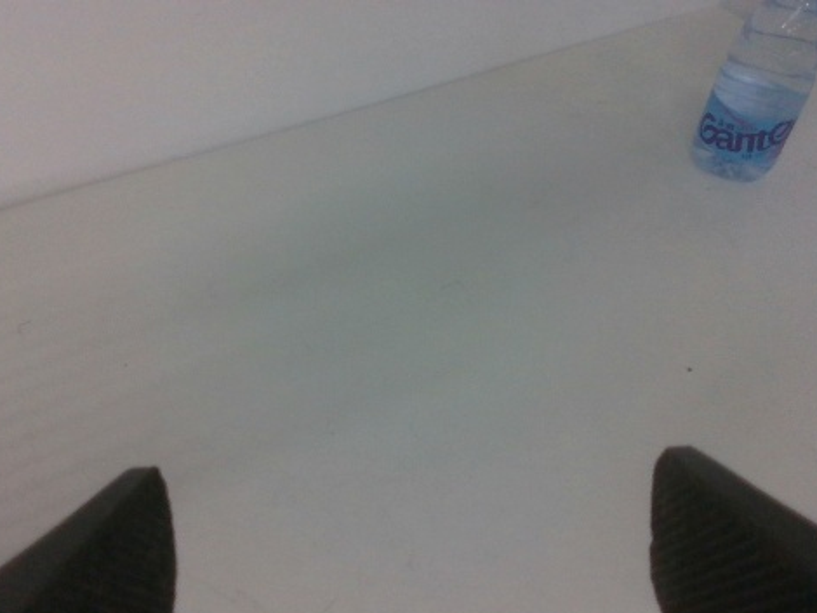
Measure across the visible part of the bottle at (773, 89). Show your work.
True size ~ 6.6 cm
Opposite edges: (721, 65), (805, 104)
Apparent size = sqrt((805 - 721)**2 + (104 - 65)**2) = 93 px
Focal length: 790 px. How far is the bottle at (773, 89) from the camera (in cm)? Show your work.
Distance = focal length * true size / apparent size = 790 * 6.6 / 93 = 56.1 cm
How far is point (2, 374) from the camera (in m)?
0.489
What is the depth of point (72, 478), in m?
0.440
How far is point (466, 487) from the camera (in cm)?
44.3
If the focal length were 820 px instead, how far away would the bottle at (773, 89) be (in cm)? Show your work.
Distance = focal length * true size / apparent size = 820 * 6.6 / 93 = 58.2 cm
